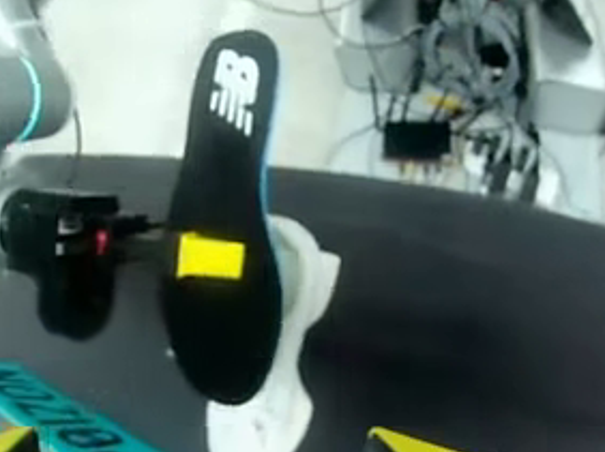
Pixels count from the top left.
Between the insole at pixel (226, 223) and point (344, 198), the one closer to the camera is the insole at pixel (226, 223).
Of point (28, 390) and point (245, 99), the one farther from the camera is point (28, 390).
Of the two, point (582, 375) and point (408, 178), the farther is point (408, 178).
